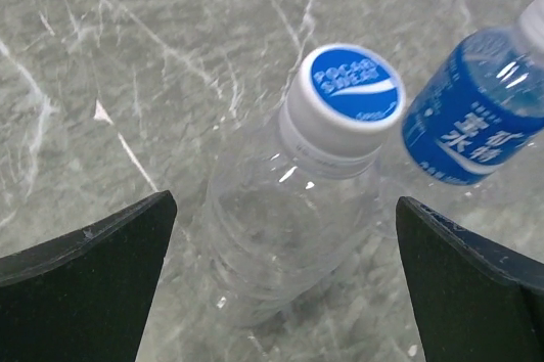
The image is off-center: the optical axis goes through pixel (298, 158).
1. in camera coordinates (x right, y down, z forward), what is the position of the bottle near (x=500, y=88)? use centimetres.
[9.5, -3.3, 18.7]
